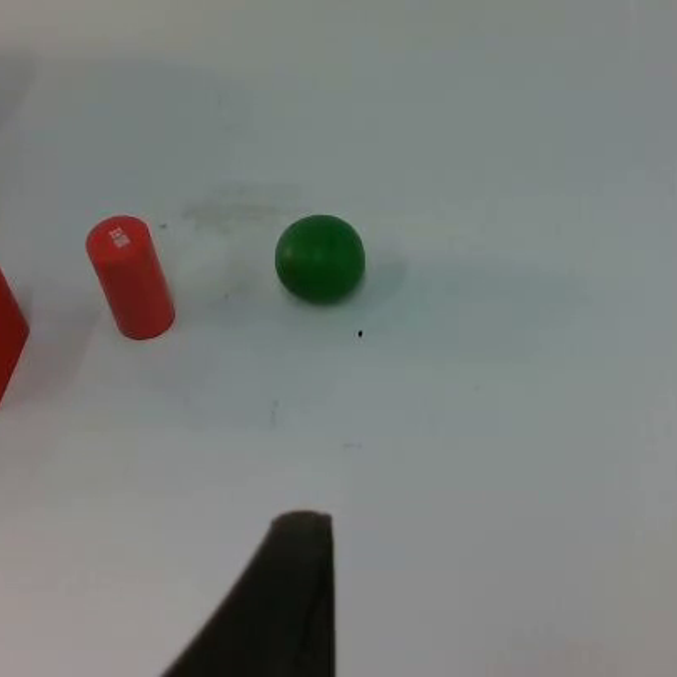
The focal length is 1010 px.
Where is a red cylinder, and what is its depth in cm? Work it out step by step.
Pixel: (120, 250)
Edge pixels: (103, 287), (161, 267)
Span in pixels = sqrt((161 - 103)**2 + (287 - 267)**2) = 61 px
Actual span ~ 2.8 cm
Distance from the camera = focal length * actual span / span in pixels = 1010 * 2.8 / 61 = 46.4 cm
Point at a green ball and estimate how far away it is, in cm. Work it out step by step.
Pixel: (317, 250)
Edge pixels: (275, 259), (364, 259)
Span in pixels = 364 - 275 = 89 px
Actual span ~ 4.3 cm
Distance from the camera = focal length * actual span / span in pixels = 1010 * 4.3 / 89 = 48.8 cm
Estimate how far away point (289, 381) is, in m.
0.482
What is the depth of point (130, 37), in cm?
66.4
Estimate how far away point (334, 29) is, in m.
0.662
